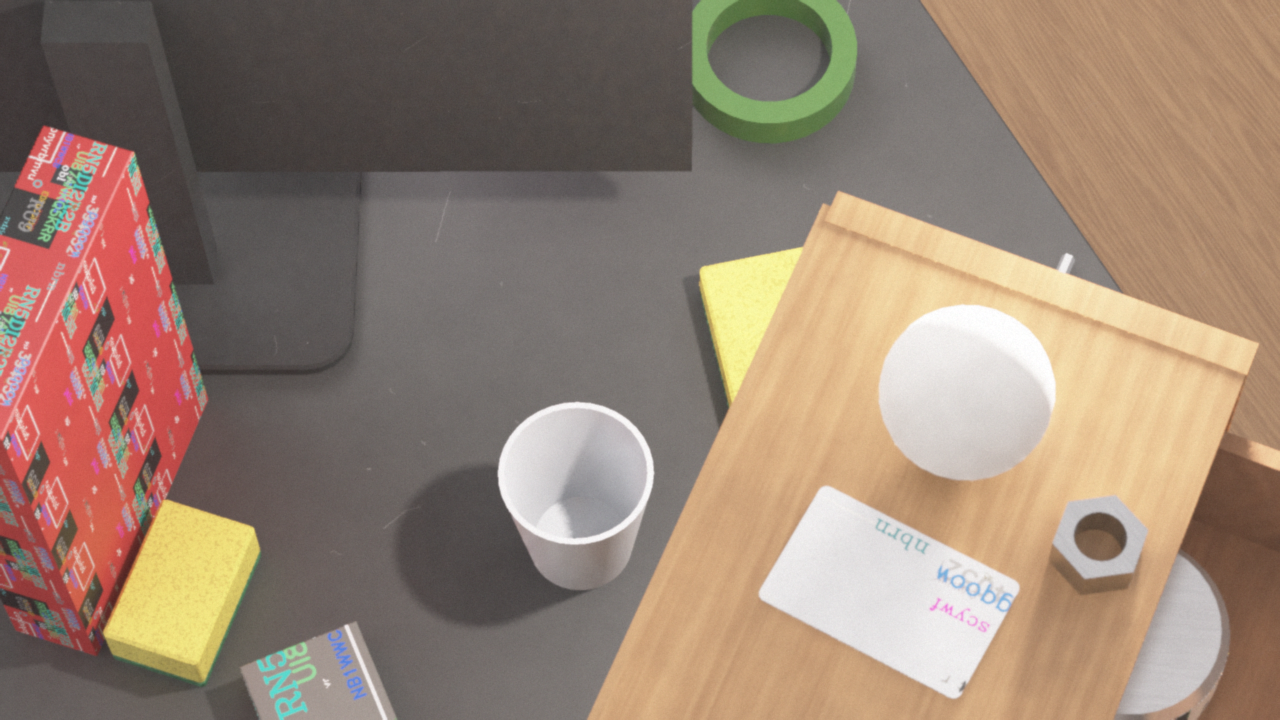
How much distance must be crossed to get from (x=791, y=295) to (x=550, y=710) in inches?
22.61

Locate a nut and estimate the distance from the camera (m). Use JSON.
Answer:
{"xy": [1109, 522], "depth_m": 1.272}

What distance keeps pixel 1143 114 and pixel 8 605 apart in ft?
4.42

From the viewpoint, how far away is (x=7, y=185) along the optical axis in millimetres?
1987

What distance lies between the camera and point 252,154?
6.138ft

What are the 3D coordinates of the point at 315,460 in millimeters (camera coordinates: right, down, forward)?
(-186, 58, 1916)

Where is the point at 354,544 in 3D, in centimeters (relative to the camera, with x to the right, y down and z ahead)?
(-16.2, 10.5, 189.3)

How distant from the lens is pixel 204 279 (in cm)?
195.0

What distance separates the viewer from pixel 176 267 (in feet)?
6.36

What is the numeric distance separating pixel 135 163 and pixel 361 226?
1.034ft

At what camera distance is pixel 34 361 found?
5.320ft

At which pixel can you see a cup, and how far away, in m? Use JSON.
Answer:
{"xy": [577, 491], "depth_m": 1.894}

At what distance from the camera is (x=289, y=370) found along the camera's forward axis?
1934 millimetres

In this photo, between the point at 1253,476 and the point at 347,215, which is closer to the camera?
the point at 1253,476

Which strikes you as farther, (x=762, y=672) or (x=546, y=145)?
(x=546, y=145)

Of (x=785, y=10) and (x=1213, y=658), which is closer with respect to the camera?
(x=1213, y=658)

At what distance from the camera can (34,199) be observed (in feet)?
5.45

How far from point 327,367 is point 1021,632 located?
2.477 feet

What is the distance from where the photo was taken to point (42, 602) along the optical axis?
181.0 cm
